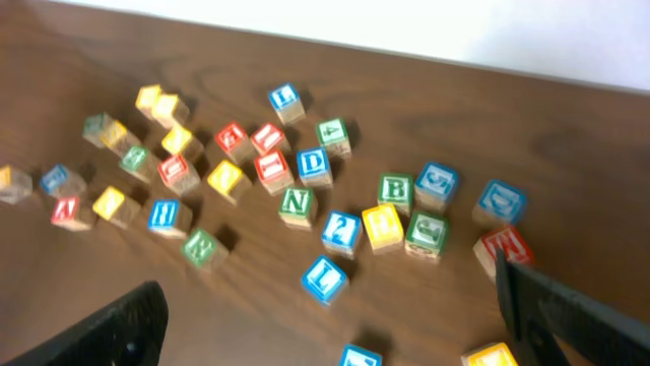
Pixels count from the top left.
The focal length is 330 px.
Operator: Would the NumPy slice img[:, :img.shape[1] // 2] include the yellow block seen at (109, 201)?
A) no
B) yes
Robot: B
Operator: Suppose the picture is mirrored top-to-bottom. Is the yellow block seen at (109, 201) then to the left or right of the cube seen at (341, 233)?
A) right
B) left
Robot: B
